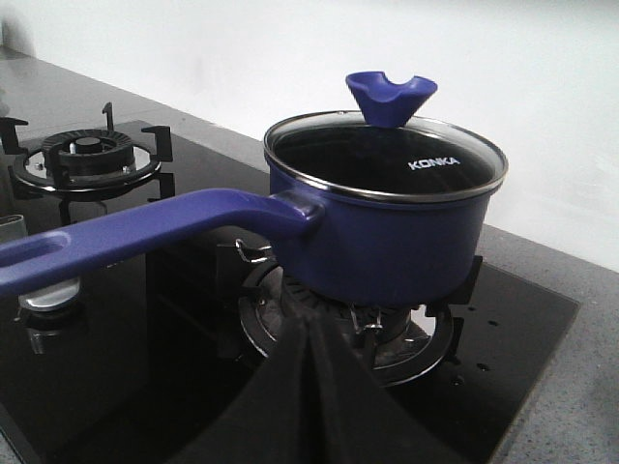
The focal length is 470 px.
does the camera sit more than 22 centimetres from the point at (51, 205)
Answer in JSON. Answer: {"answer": true}
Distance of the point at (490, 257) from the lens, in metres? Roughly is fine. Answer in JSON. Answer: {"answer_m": 0.51}
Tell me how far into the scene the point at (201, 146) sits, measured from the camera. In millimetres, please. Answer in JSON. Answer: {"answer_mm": 719}
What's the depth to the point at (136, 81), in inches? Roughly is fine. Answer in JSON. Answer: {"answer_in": 38}
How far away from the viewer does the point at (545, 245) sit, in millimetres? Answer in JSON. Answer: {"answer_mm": 562}
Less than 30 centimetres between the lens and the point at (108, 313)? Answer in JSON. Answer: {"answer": false}
